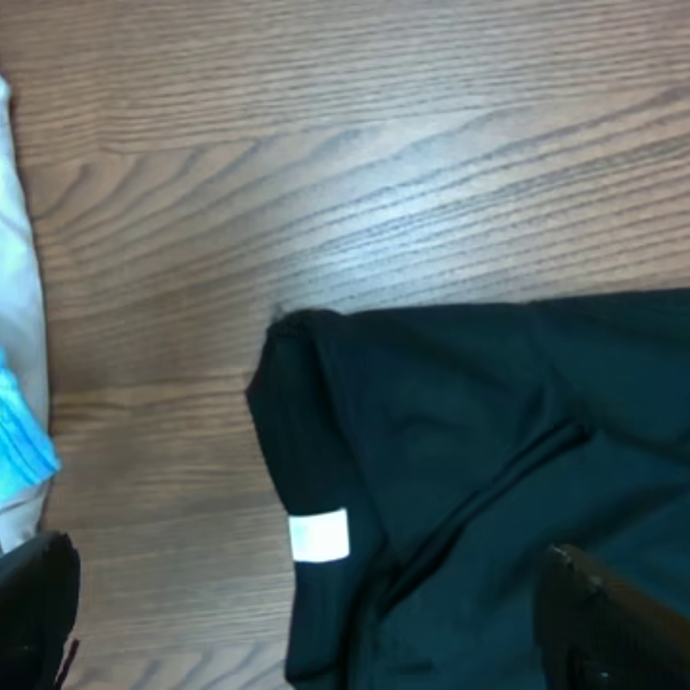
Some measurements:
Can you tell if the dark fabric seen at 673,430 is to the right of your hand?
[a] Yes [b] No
[a] Yes
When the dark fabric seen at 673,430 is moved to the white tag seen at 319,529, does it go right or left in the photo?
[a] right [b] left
[b] left
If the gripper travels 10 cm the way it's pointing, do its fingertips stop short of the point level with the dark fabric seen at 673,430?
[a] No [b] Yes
[b] Yes
